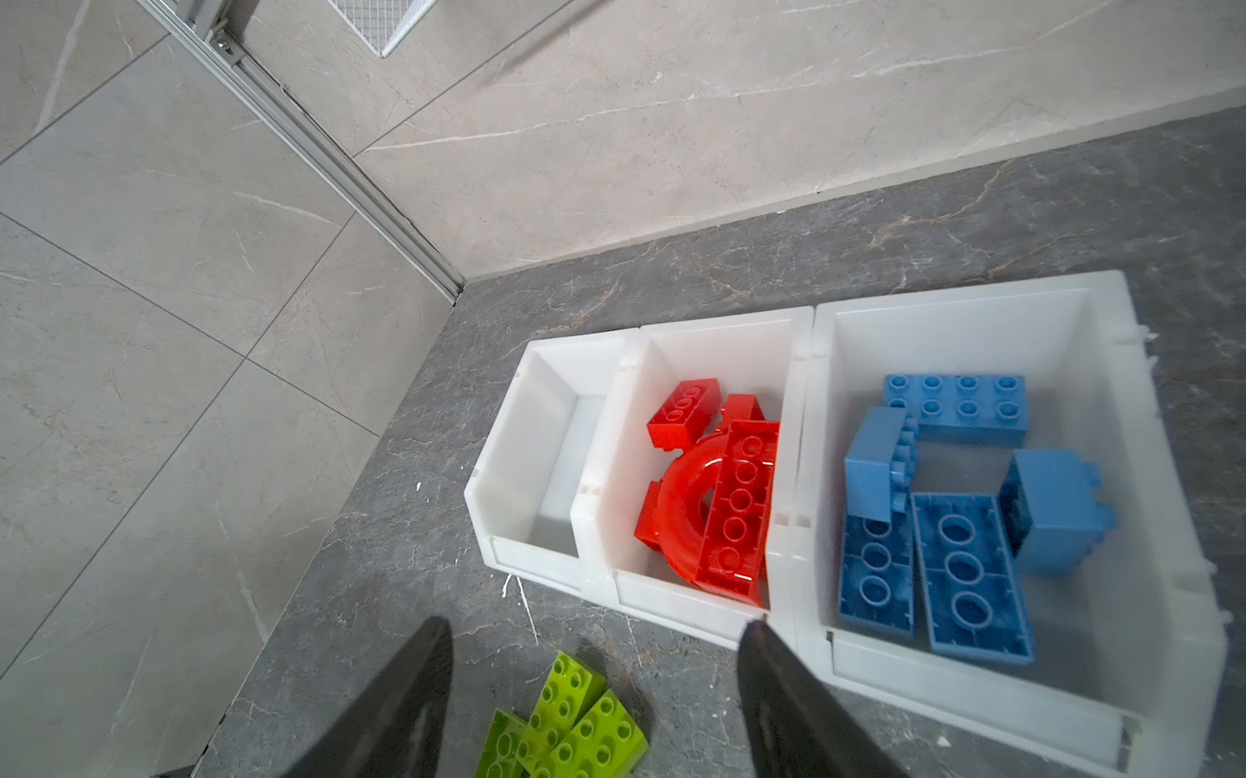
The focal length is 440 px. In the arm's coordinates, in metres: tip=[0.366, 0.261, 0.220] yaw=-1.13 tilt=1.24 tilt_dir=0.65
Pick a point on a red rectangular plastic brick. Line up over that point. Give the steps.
Red rectangular plastic brick: pixel (681, 419)
Where the gripper would land: (792, 727)
Offset right in the picture: about -0.017 m
Offset up in the picture: about 0.161 m
Picture right, in the arm's axes = (cos(yaw), sin(yaw)) = (cos(-1.13), sin(-1.13)) = (0.427, -0.904)
Picture up, in the arm's axes = (-sin(yaw), cos(yaw)) = (0.904, 0.427)
Move = offset right * picture right + offset up * picture up = -0.017 * (0.427, -0.904) + 0.161 * (0.904, 0.427) = (0.138, 0.084) m
New position = tip + move = (0.366, 0.261) + (0.138, 0.084) = (0.504, 0.345) m
Length of the move = sqrt(0.138^2 + 0.084^2) = 0.162 m
Lined up before the move (within 0.02 m)? 0.162 >= 0.02, so no
